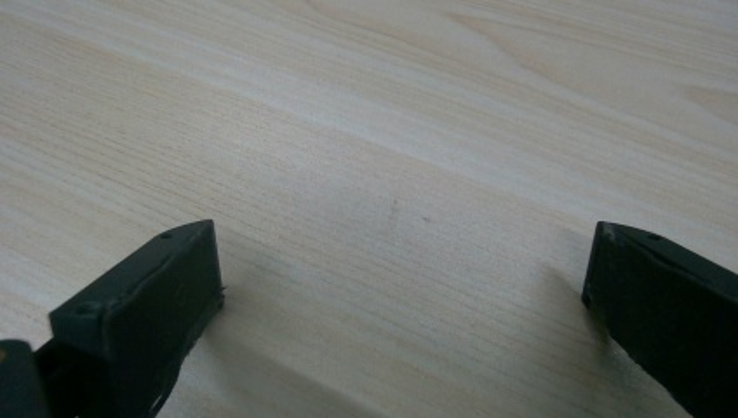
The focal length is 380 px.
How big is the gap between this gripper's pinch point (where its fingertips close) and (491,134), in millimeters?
45

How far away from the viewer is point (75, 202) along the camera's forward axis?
111 millimetres

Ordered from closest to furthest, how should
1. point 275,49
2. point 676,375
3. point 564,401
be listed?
point 676,375
point 564,401
point 275,49

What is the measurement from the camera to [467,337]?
9.5cm

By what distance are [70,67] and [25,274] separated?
0.079m

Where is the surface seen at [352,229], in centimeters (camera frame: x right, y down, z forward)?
(-0.5, 0.6, 10.8)

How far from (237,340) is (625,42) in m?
0.170

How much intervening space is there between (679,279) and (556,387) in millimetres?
41

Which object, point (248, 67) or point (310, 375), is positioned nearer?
point (310, 375)

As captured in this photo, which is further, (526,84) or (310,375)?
(526,84)

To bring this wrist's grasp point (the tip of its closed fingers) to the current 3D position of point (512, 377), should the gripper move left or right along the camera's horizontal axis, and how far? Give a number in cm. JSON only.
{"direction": "right", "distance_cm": 2.6}

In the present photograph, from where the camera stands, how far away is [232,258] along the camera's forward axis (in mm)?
104

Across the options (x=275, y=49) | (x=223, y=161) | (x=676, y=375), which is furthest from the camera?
(x=275, y=49)

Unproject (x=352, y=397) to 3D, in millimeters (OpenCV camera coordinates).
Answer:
(-4, 45, 89)

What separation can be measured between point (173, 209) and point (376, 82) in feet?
0.257

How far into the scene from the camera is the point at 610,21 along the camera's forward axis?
0.490 feet

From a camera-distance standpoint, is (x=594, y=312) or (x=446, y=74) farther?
(x=446, y=74)

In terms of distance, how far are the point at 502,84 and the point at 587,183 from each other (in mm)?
45

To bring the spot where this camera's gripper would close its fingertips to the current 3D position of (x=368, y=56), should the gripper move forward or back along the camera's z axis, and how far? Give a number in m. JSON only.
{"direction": "forward", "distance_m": 0.027}

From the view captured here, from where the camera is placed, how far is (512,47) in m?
0.142

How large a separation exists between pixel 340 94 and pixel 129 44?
0.085 m

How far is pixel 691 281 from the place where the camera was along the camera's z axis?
0.061m

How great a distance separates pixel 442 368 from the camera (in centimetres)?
9.2

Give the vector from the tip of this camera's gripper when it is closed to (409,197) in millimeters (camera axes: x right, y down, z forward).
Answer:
(4, -10, 0)

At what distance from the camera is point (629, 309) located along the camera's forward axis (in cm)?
7.4

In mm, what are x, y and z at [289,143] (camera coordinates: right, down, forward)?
(-25, -21, 121)

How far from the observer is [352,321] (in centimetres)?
9.6
